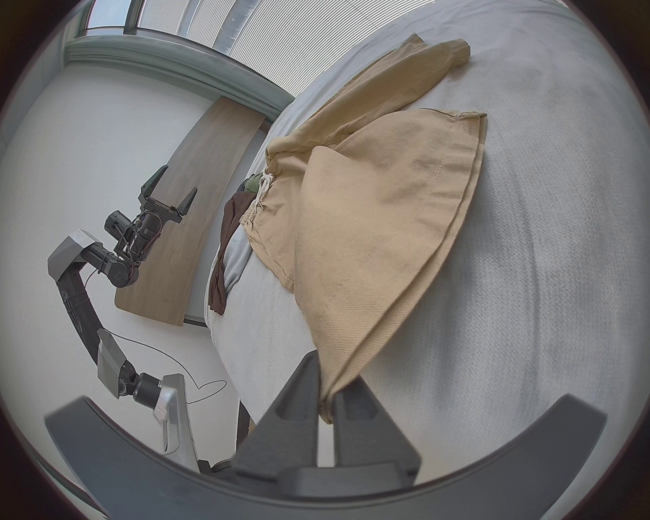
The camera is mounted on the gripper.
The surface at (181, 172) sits 75.2cm from the camera.
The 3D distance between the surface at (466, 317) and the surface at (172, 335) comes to 111.9cm.
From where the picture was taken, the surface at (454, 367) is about 7.2cm away.
